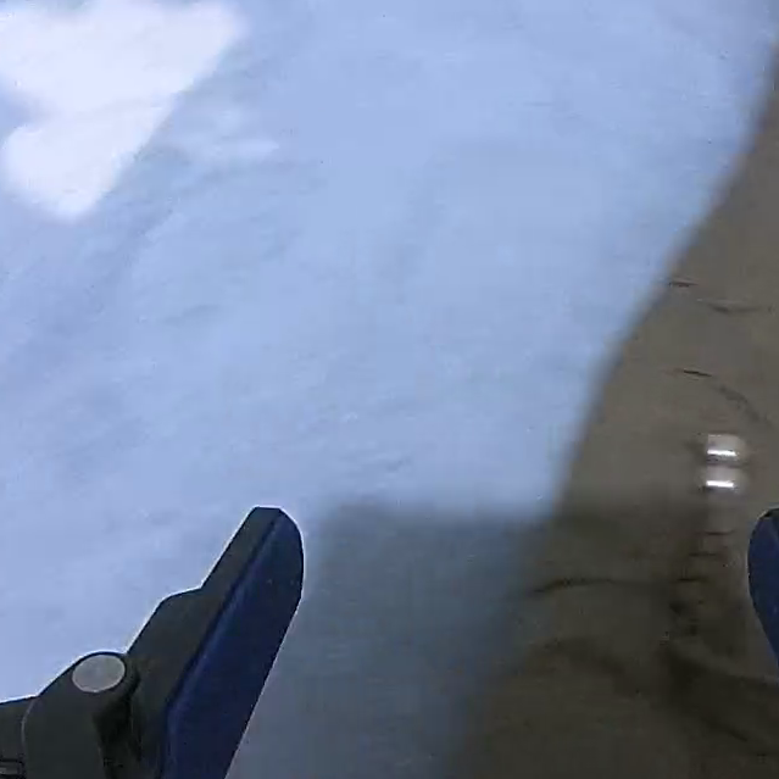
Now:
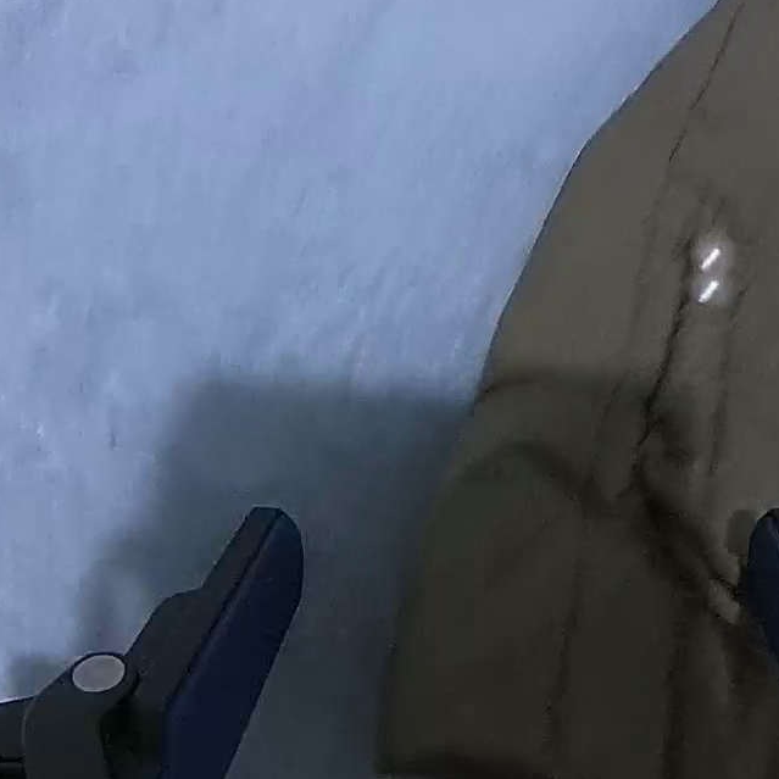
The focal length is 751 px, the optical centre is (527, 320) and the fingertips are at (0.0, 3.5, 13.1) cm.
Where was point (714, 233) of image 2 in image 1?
[728, 419]
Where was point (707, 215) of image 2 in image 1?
[721, 402]
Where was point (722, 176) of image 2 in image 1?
[734, 361]
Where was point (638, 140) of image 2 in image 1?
[653, 343]
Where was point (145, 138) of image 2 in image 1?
[229, 376]
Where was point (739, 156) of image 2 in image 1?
[750, 338]
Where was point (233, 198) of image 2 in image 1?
[310, 427]
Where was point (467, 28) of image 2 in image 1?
[501, 239]
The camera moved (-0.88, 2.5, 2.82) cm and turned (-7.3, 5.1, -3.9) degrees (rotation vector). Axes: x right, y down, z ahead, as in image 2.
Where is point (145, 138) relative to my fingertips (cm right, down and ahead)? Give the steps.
In image 1: (229, 376)
Lens distortion: too large to triangulate
Depth ≈ 14.2 cm
Right of the camera ≈ -8.2 cm
Down from the camera ≈ -3.9 cm
Offset = (right, down, depth) − fingertips = (-8.2, -3.9, 14.2) − (0.0, 3.5, 13.1) = (-8.2, -7.4, 1.1) cm
Would closing now pinch that exact spot? no
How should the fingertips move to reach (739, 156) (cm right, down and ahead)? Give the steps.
In image 1: (750, 338)
Lens distortion: too large to triangulate
Depth ≈ 18.2 cm
Right of the camera ≈ 5.4 cm
Down from the camera ≈ -4.2 cm
Offset = (right, down, depth) − fingertips = (5.4, -4.2, 18.2) − (0.0, 3.5, 13.1) = (5.4, -7.7, 5.1) cm
Would closing now pinch that exact spot? no
